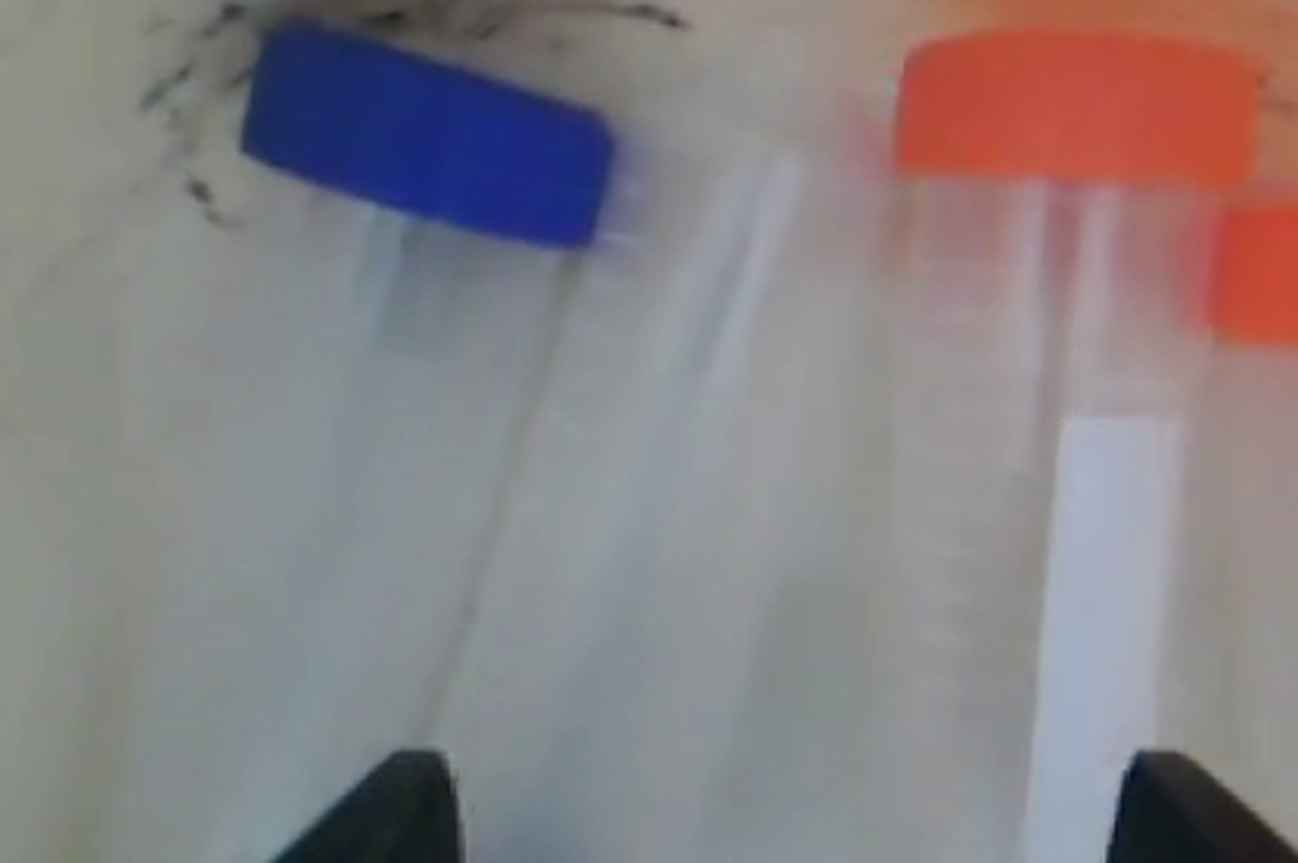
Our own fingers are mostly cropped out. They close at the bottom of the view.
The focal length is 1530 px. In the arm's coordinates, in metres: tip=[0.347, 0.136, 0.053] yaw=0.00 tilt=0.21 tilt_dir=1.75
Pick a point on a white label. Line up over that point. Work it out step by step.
White label: at (1110, 544)
Going straight down, the gripper lands at: (805, 662)
Gap right in the image ≈ 0.033 m
Gap up in the image ≈ 0.015 m
Image right, in the arm's axes = (cos(yaw), sin(yaw)) = (cos(0.00), sin(0.00)) = (1.000, 0.000)
Image up, in the arm's axes = (-sin(yaw), cos(yaw)) = (0.000, 1.000)
Move = gap right × image right + gap up × image up = 0.033 × (1.000, 0.000) + 0.015 × (0.000, 1.000) = (0.033, 0.015) m
Target = tip + move = (0.347, 0.136) + (0.033, 0.015) = (0.380, 0.151) m
Distance to move = √(0.033² + 0.015²) = 0.036 m
Lined up already (within 0.02 m)? 0.036 ≥ 0.02, so no
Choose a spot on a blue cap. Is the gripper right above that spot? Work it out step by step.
Blue cap: at (402, 131)
Going straight down, the gripper lands at: (805, 662)
Gap right in the image ≈ -0.039 m
Gap up in the image ≈ 0.056 m
Image right, in the arm's axes = (cos(yaw), sin(yaw)) = (cos(0.00), sin(0.00)) = (1.000, 0.000)
Image up, in the arm's axes = (-sin(yaw), cos(yaw)) = (0.000, 1.000)
Move = gap right × image right + gap up × image up = -0.039 × (1.000, 0.000) + 0.056 × (0.000, 1.000) = (-0.039, 0.056) m
Target = tip + move = (0.347, 0.136) + (-0.039, 0.056) = (0.308, 0.192) m
Distance to move = √((-0.039)² + 0.056²) = 0.068 m
Lined up (within 0.02 m)? 0.068 ≥ 0.02, so no
